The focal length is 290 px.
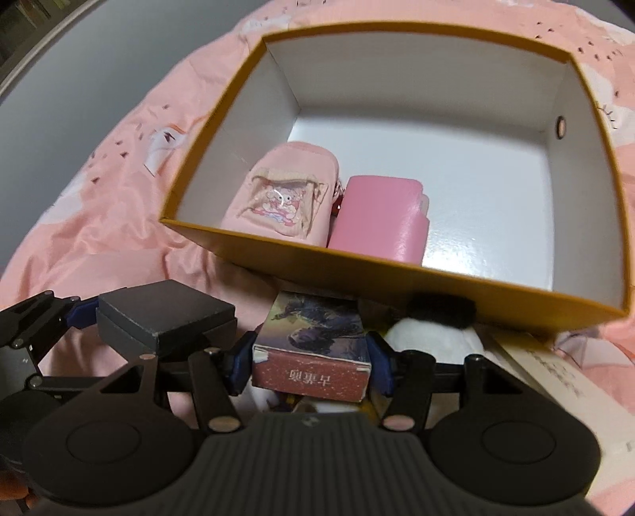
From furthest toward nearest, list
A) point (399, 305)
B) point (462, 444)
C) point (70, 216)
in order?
point (70, 216) > point (399, 305) > point (462, 444)

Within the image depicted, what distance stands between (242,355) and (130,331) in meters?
0.087

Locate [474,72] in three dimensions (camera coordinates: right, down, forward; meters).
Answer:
(0.155, -0.179, 0.199)

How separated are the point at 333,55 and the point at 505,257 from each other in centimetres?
24.7

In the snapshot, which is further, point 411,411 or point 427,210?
point 427,210

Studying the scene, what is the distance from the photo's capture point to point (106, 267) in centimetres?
26.2

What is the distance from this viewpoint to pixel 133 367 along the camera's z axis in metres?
0.075

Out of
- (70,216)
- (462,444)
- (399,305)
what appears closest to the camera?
(462,444)

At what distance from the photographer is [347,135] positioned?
29.5 cm

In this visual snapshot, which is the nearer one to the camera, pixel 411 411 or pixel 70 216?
pixel 411 411

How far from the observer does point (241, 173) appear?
10.34 inches

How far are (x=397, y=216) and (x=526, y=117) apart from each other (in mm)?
188

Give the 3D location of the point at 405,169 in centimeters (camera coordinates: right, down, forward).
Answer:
(9.2, -9.2, 26.2)

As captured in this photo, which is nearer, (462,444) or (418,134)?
(462,444)

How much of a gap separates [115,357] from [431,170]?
34.2 cm

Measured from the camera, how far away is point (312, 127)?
1.028ft

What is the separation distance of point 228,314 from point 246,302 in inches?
2.98

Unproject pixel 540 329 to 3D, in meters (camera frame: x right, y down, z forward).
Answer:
(0.167, 0.045, 0.162)

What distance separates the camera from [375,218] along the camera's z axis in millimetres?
235

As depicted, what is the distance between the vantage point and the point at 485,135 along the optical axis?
0.242m

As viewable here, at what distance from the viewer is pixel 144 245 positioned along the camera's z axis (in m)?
0.298

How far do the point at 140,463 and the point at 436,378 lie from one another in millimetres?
83

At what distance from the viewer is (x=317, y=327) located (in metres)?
0.137
